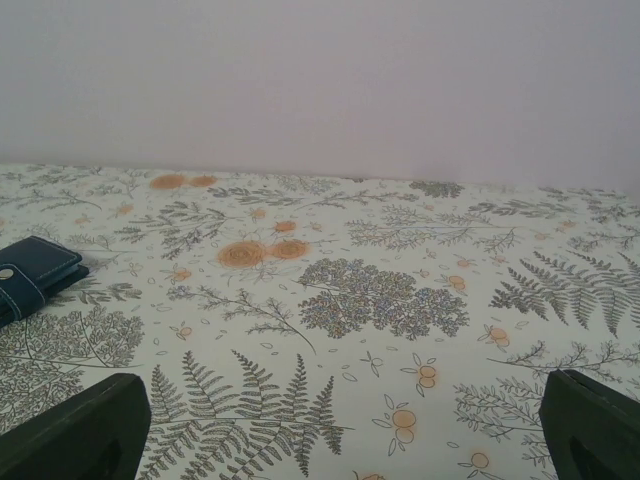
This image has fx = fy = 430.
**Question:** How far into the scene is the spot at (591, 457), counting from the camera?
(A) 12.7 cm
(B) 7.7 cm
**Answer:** (B) 7.7 cm

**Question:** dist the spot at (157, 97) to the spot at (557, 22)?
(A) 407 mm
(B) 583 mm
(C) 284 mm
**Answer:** (A) 407 mm

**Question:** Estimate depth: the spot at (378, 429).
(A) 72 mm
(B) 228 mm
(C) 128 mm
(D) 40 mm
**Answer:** (B) 228 mm

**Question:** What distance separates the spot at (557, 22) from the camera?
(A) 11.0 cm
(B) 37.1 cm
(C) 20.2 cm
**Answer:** (B) 37.1 cm

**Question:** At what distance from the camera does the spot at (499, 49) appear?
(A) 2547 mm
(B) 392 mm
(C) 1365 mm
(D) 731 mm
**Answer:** (B) 392 mm

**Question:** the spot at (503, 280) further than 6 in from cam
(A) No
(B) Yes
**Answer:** (B) Yes

